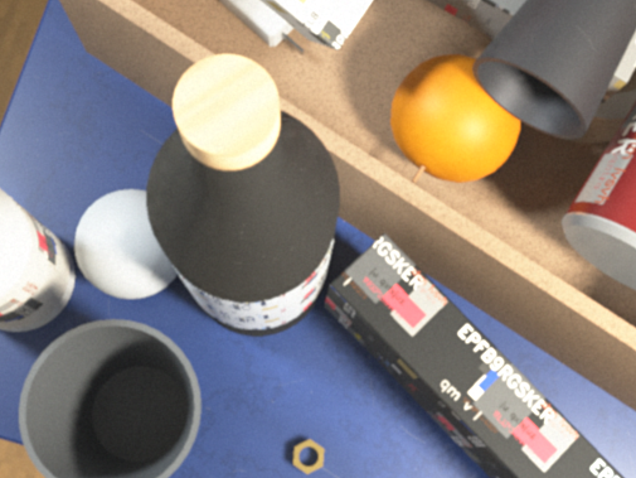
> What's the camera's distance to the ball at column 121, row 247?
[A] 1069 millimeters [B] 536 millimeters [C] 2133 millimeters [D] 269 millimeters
[B]
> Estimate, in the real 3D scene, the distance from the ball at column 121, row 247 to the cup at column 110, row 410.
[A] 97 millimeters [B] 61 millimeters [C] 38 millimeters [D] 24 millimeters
[A]
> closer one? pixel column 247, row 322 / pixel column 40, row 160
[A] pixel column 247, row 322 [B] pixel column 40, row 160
[A]
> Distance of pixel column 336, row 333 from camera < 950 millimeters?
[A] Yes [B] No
[A]
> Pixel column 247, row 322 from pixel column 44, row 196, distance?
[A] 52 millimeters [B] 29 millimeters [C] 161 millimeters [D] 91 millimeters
[C]
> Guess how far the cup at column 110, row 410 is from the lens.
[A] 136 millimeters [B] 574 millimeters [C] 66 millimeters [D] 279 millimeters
[B]
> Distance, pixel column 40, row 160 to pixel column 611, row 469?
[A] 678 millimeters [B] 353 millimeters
[B]
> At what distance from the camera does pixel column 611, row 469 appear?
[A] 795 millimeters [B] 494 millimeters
[B]
